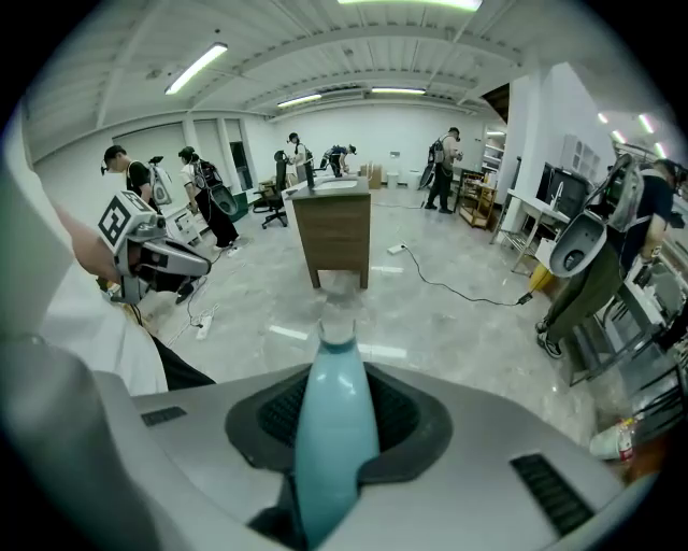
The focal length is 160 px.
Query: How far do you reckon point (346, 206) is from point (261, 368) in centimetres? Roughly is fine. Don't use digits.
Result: one hundred ten centimetres
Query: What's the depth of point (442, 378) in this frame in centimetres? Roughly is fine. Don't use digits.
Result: seventy-six centimetres
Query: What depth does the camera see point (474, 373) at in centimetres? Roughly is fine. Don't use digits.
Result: seventy-four centimetres
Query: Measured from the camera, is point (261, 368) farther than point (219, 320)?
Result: no
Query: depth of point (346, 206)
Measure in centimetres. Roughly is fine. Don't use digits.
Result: eighty-eight centimetres
